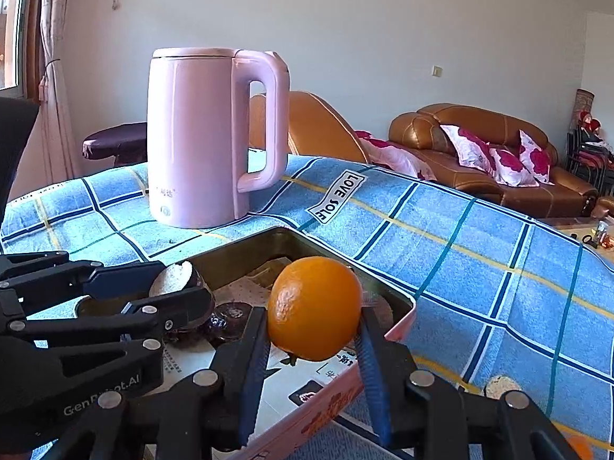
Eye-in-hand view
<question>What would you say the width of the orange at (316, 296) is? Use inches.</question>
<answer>1.3 inches</answer>
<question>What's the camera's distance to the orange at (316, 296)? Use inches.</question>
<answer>4.2 inches</answer>
